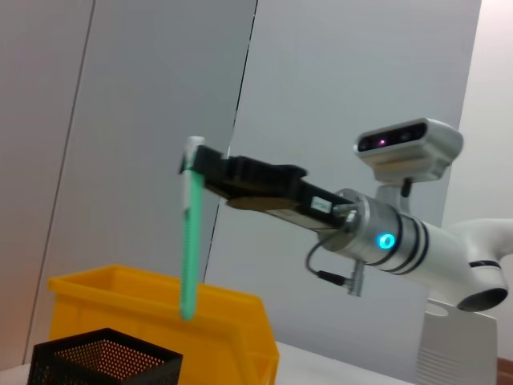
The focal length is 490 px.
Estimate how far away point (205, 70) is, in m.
0.82
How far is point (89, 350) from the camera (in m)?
0.37
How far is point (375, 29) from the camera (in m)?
0.91
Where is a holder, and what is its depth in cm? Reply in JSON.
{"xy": [103, 361], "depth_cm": 37.9}
